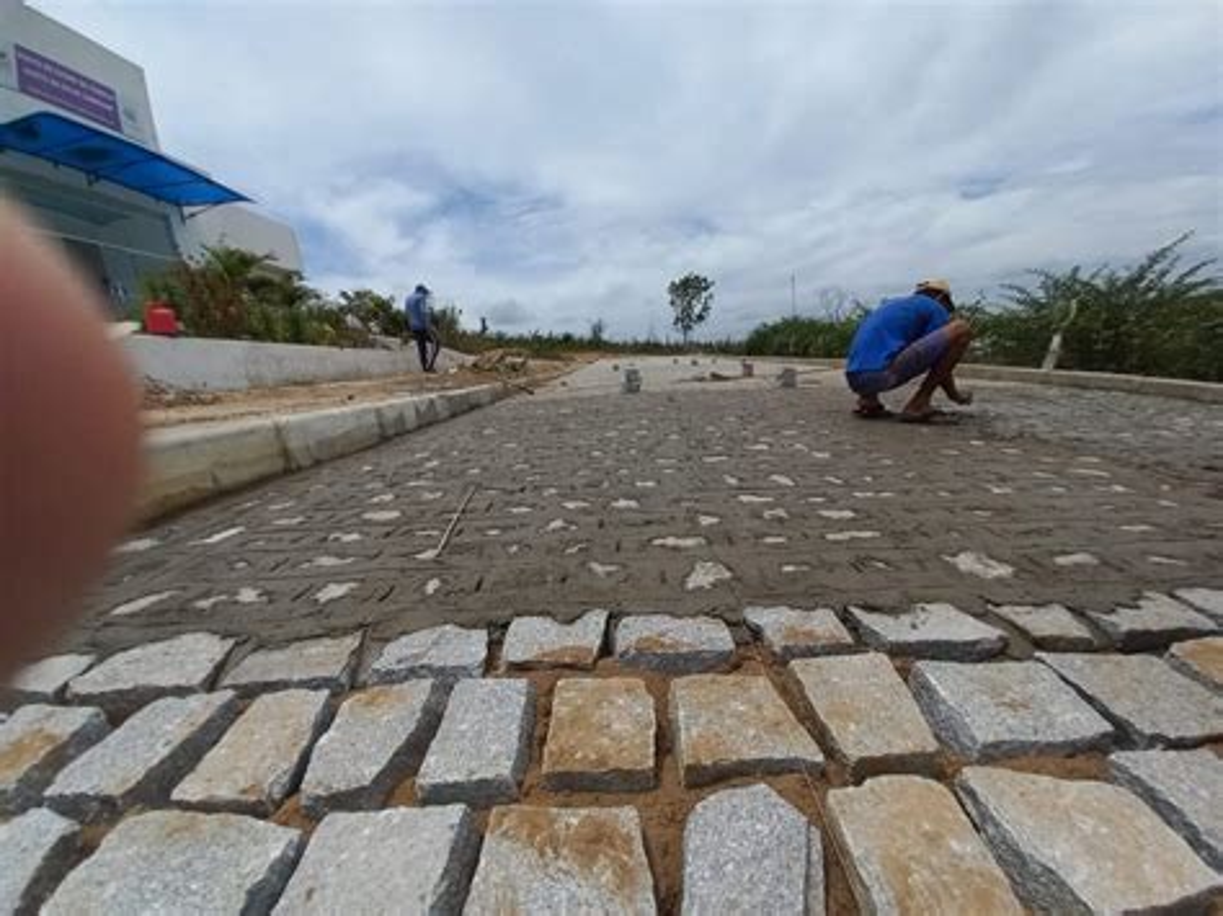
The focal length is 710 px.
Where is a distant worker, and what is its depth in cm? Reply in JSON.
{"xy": [909, 352], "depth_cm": 419.9}
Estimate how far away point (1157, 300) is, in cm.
626.2
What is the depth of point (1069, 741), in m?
1.486
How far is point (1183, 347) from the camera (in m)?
6.190
